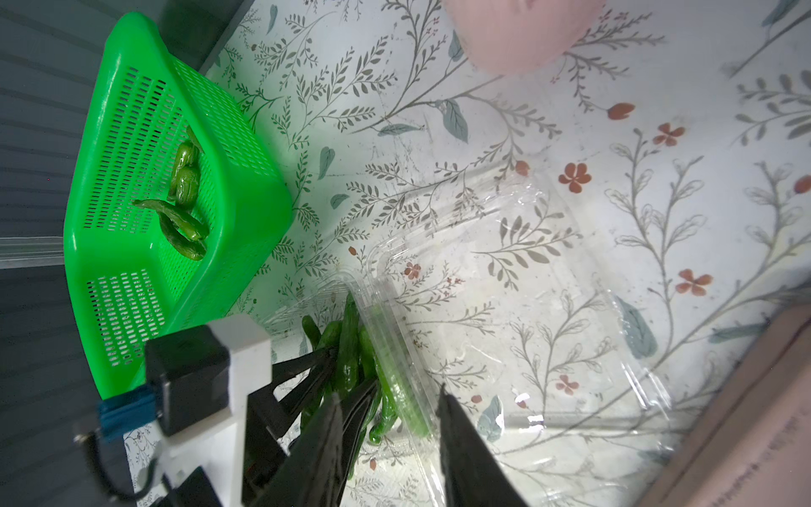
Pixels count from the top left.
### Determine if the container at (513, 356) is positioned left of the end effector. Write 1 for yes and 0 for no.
0

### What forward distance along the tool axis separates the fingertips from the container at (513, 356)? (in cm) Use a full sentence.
For the fingertips to be even with the container at (513, 356), the arm must advance 8.8 cm.

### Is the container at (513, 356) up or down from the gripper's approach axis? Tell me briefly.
It's down in the gripper's frame.

